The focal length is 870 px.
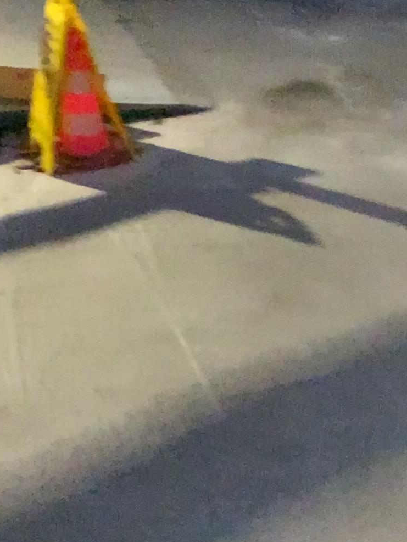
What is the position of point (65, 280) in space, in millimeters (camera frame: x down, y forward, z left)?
(29, 2626, 410)

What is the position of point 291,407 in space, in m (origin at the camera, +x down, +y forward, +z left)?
(0.33, 2.08, -0.21)

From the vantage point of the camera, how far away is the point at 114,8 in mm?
5111

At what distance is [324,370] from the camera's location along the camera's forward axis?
2.21 meters

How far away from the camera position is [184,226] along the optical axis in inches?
114

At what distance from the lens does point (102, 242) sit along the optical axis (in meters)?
2.82

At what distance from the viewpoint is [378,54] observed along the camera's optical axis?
4.62 meters

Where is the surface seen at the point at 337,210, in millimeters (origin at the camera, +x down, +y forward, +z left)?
(-210, 3007, -464)

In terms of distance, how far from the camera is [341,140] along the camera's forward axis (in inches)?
140

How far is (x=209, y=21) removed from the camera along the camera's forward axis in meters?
5.01

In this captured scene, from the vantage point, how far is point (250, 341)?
2.33m

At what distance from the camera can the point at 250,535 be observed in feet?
5.71

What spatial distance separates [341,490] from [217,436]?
0.32 meters

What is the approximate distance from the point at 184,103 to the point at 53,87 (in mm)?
769
